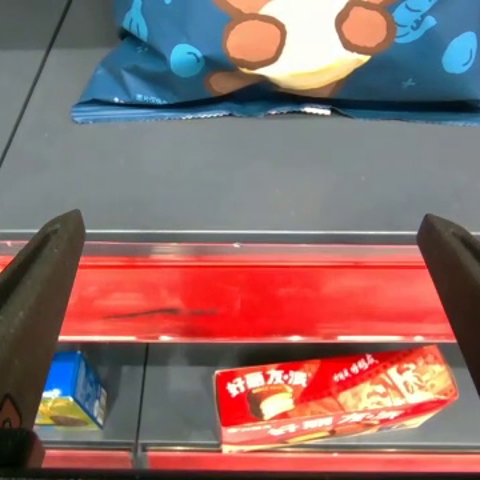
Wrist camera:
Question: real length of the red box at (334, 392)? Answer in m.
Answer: 0.241 m

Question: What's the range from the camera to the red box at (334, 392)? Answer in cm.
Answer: 43.3 cm

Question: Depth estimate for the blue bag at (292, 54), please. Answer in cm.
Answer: 17.8 cm

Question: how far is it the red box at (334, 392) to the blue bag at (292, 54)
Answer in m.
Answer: 0.352 m

